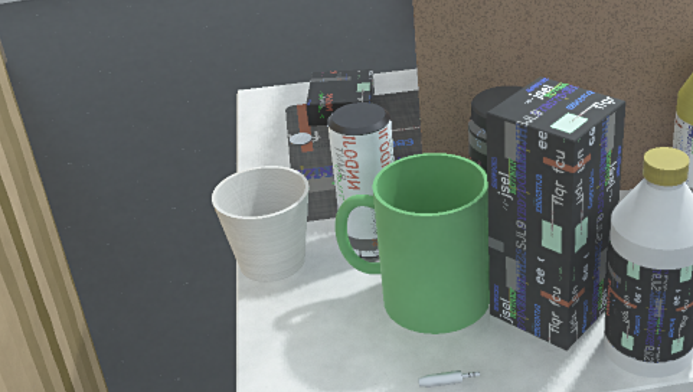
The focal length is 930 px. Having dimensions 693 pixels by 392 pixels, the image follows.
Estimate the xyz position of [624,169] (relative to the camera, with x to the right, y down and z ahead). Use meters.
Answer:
(0.266, -0.025, 0.869)

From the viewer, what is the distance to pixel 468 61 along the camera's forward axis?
0.813 metres

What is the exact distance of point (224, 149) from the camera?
2791mm

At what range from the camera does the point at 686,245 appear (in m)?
0.611

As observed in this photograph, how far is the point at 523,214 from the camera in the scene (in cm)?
67.1

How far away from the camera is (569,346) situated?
0.709 m

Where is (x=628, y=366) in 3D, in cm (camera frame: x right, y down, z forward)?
(21.0, 12.7, 68.0)

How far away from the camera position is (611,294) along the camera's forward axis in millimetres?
667

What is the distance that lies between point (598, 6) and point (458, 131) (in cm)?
17.0

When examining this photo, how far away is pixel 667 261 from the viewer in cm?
61.7

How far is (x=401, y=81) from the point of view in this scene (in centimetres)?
112.5

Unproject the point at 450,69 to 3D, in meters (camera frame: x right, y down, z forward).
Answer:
(0.093, -0.113, 0.819)

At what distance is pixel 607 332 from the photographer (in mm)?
691
